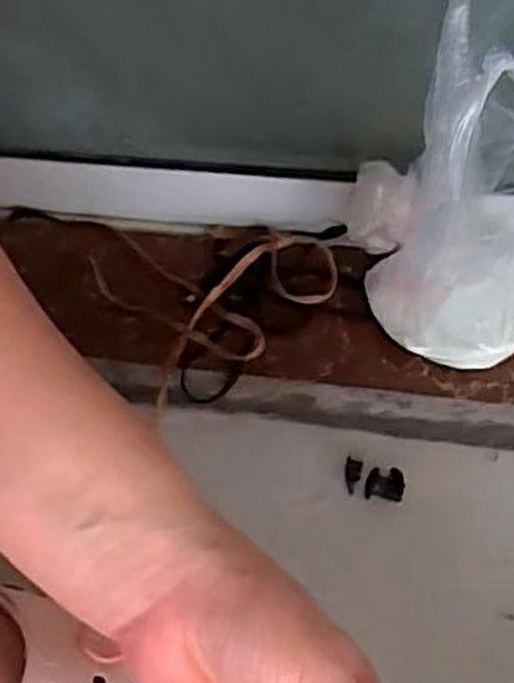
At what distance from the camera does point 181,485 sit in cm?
30.0

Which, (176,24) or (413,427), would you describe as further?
(413,427)

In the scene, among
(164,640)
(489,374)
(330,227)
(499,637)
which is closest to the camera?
(164,640)

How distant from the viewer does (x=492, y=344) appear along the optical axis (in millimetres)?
534

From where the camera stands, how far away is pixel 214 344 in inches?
23.16

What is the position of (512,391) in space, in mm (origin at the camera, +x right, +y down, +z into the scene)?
(174, 34, 548)

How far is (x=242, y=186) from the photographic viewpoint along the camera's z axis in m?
0.616

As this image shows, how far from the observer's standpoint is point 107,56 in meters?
0.552

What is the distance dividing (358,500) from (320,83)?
28.6cm

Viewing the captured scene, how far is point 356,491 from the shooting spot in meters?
0.551

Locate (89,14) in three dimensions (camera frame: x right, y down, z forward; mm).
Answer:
(-111, -217, 523)

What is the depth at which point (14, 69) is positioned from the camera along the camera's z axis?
0.573 m

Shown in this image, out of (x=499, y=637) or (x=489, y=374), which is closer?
(x=499, y=637)

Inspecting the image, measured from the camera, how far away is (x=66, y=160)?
0.631 meters

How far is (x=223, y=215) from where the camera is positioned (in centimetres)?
64.8

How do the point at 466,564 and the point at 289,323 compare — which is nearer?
the point at 466,564

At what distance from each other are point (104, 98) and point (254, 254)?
0.524 ft

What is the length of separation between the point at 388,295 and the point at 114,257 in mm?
229

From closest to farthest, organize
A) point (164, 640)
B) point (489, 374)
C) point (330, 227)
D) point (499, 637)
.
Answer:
1. point (164, 640)
2. point (499, 637)
3. point (489, 374)
4. point (330, 227)

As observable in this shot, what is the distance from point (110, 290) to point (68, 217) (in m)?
0.096

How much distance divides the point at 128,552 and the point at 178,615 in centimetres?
2.8

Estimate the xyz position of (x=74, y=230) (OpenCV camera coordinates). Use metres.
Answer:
(-0.152, -0.093, 0.673)

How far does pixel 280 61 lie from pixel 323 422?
25.3 cm
